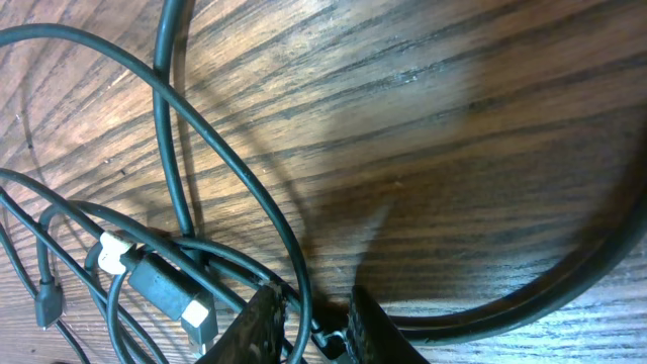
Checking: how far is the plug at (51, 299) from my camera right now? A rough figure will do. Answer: 179 mm.
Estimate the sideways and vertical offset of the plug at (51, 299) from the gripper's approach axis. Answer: Left: 149 mm and down: 63 mm.
